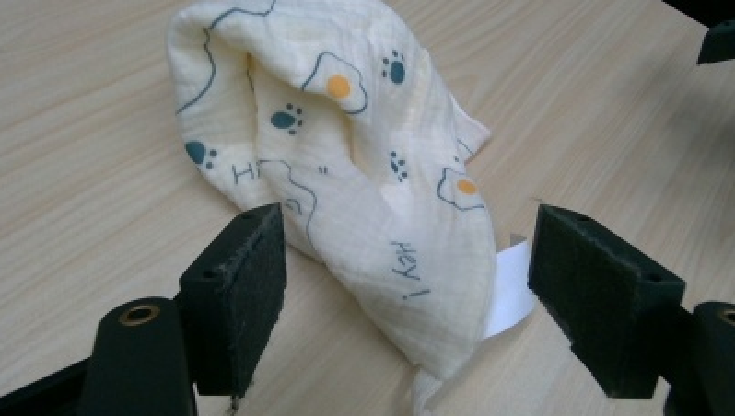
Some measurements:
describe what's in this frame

An open black two-jaw gripper is over a light wood-grain surface with a crumpled cream cloth printed with paw prints, fried eggs and lettering, plus a white tag at its edge.

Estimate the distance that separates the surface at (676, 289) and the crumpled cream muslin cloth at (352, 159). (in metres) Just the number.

0.130

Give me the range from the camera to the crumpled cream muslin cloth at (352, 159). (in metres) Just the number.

0.176

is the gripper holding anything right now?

No, the jaws are open and nothing is gripped between them.

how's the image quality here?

It's a bit soft and low-res with muted, even lighting, but the scene is still readable.

